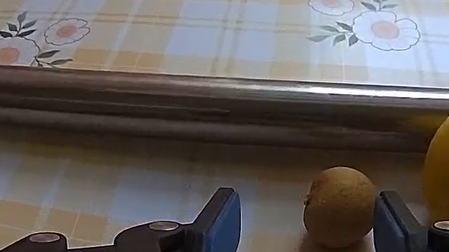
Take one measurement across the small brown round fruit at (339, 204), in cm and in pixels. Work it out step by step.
Real size ~ 3.0 cm
Edge pixels: (332, 249), (346, 167)
Size in the image = sqrt((346 - 332)**2 + (249 - 167)**2) = 83 px
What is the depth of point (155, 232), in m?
0.100
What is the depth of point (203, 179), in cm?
21.0
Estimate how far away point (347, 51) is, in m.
0.284
